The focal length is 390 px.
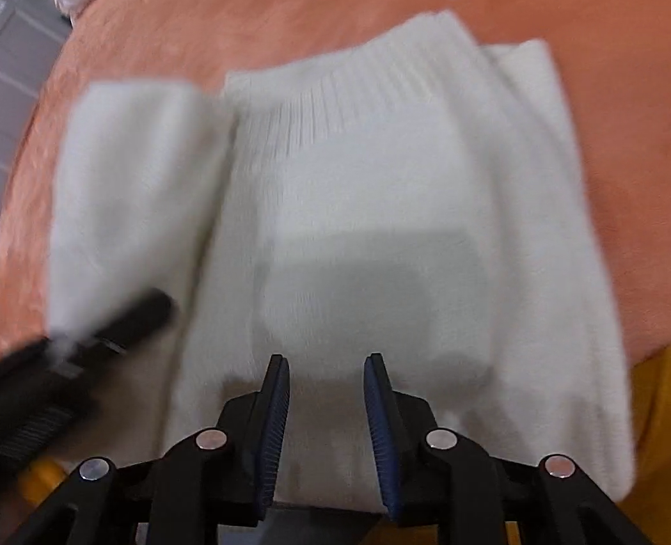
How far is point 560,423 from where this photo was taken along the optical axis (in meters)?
0.112

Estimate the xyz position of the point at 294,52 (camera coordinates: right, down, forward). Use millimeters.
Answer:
(-29, -160, 252)

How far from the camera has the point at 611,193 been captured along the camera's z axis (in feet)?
0.450

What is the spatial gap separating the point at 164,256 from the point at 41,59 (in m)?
1.847

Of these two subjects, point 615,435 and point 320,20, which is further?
point 320,20

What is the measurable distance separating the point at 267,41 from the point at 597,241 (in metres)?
0.272

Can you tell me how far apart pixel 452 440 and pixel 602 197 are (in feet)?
0.422

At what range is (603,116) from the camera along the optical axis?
14.5cm

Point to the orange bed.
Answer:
(645,71)

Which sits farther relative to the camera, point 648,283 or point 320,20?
point 320,20

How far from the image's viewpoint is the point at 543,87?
0.153 metres

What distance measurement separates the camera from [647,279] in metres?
0.122

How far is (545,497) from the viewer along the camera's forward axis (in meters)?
0.058

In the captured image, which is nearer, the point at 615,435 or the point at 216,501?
the point at 216,501

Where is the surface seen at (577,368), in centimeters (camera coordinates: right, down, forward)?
(8.3, 3.3, 11.3)

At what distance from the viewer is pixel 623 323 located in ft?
0.405

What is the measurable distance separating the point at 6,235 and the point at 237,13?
1.610 ft

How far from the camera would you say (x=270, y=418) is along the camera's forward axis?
3.45 inches
